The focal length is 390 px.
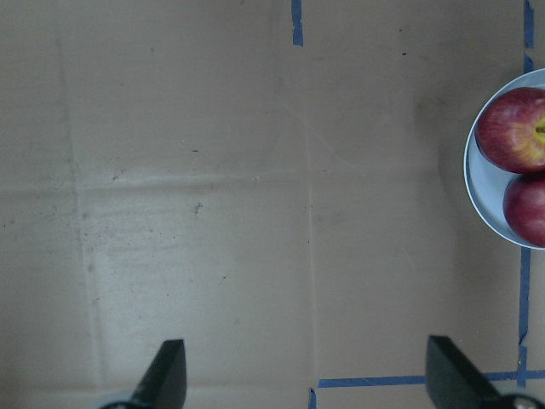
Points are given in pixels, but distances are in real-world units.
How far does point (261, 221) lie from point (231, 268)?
6.2 cm

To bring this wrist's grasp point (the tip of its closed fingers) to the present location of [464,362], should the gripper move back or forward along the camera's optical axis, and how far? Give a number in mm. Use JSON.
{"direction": "back", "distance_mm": 36}

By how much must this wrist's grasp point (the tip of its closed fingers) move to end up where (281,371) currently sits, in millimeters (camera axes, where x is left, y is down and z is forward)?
(7, 129, 280)

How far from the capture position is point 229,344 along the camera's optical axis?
0.438 metres

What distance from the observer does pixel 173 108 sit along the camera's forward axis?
412mm

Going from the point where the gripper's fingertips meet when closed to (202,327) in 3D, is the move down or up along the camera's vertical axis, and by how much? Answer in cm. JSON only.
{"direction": "down", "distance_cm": 7.9}

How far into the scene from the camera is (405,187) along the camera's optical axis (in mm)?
416

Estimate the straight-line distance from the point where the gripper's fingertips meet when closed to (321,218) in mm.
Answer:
268

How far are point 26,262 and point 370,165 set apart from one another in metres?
0.387

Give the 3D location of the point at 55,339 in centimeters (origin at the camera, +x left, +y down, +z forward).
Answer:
(24.9, 15.5, 44.0)

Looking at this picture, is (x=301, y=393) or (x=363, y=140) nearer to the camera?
(x=363, y=140)

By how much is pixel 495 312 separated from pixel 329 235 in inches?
7.89

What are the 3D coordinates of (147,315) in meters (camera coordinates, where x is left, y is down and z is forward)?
(0.144, 0.126, 0.435)

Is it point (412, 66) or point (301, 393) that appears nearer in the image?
point (412, 66)

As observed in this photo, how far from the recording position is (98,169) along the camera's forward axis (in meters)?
0.419

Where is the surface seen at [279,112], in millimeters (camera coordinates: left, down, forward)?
(-2, -93, 411)

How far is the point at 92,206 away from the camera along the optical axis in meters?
0.423

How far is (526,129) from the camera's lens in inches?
13.35

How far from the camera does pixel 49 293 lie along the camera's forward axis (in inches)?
17.09

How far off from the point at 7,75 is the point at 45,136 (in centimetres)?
7.5

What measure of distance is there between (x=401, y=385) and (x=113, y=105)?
0.437 meters

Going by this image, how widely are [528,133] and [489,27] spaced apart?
0.131 m

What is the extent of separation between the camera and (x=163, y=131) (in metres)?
0.414

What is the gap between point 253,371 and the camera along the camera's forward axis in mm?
441

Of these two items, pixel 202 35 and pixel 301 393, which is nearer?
pixel 202 35
